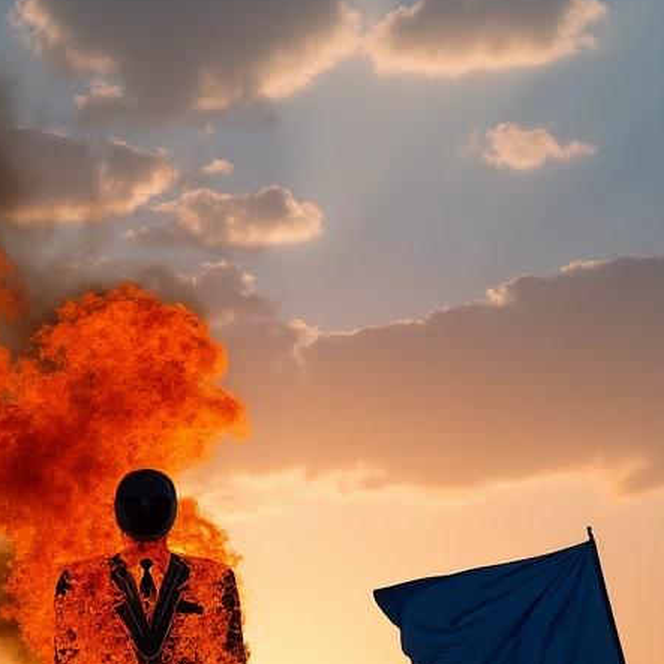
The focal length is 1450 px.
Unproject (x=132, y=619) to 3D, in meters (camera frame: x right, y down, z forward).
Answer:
(-1.51, 2.19, 10.91)

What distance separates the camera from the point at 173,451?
1362 cm

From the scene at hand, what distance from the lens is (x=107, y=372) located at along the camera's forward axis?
45.2ft

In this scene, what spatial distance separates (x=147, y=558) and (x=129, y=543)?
252mm

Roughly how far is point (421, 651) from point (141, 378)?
3892mm

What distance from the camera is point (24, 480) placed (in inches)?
541

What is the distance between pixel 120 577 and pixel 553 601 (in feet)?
11.5

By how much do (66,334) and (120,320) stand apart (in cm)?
54

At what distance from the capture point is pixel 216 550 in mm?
12704

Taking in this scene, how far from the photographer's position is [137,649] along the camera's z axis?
430 inches

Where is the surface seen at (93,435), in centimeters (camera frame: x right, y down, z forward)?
(-224, 96, 1362)

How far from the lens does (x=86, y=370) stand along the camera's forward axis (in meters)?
13.9

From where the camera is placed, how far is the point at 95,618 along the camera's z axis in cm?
1107

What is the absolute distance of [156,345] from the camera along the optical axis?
13836 millimetres

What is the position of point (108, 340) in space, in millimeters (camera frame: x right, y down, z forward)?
(-2130, 73, 13885)

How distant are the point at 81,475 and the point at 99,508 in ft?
1.53

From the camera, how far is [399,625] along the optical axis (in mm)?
11813

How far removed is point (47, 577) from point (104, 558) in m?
2.26
